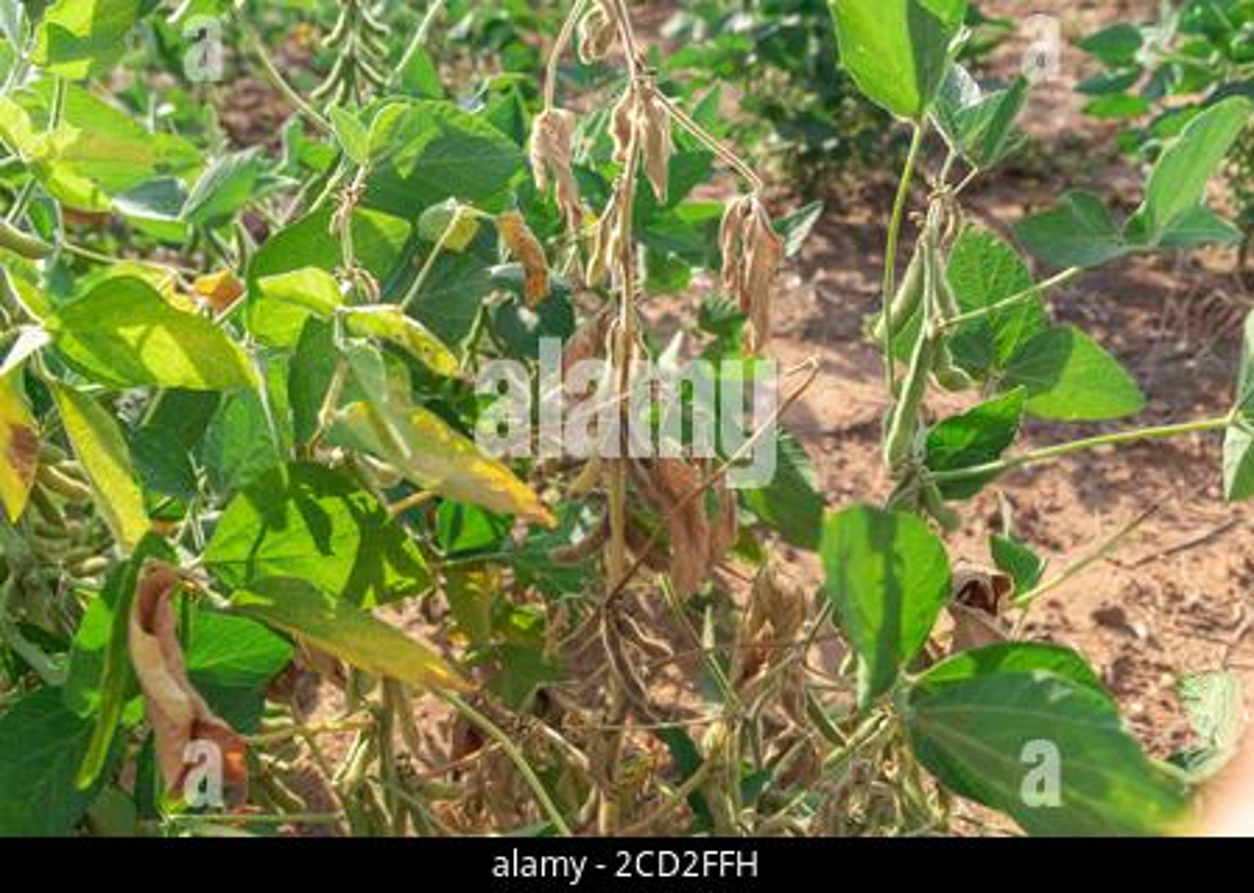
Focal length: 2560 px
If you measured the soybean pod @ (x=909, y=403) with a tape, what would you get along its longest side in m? 0.050 m
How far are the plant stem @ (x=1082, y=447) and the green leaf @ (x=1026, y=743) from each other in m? 0.172 m
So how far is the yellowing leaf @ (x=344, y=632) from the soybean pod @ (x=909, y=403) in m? 0.205 m
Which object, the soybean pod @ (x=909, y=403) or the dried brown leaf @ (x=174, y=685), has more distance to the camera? the soybean pod
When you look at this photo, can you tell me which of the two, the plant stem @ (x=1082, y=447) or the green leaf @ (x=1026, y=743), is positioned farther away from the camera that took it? the plant stem
